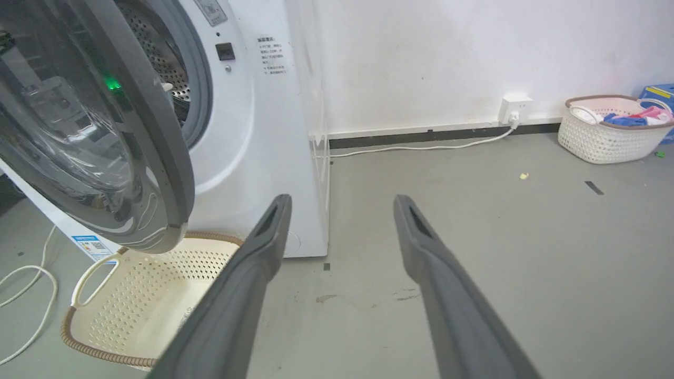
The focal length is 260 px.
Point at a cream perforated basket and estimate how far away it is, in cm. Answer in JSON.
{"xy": [120, 327], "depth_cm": 49.8}
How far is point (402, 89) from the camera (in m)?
0.90
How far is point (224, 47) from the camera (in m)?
0.35
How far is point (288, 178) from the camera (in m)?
0.47
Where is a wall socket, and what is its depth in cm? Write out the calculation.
Location: (516, 103)
Edges: (501, 105), (528, 113)
Size in pixels = √((528 − 501)² + (113 − 105)²) = 28 px
True size ≈ 10.5 cm
Depth = focal length × true size ÷ size in pixels = 260 × 10.5 ÷ 28 = 97.5 cm
